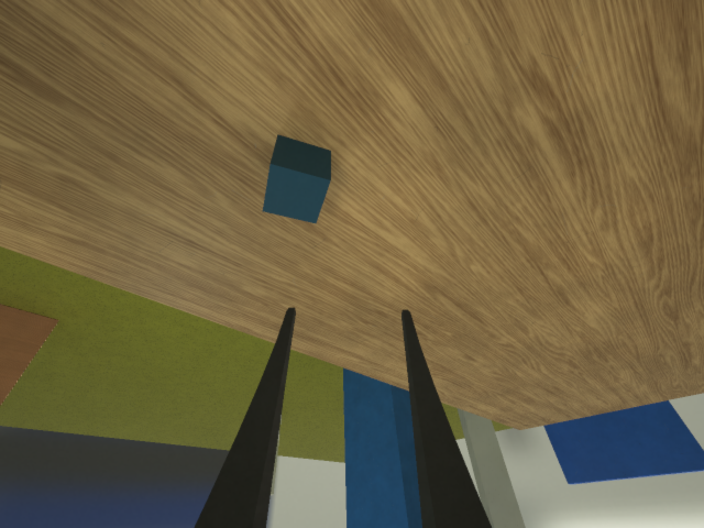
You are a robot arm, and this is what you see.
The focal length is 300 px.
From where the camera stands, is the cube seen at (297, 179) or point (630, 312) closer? cube seen at (297, 179)
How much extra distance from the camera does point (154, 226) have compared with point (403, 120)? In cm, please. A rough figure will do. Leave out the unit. 5
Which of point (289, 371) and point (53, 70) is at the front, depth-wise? point (53, 70)
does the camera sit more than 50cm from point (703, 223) no
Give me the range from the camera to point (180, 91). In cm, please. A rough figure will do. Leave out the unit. 16
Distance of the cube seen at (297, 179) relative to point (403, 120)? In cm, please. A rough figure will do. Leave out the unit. 7
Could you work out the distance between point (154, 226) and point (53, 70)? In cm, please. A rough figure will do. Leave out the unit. 10
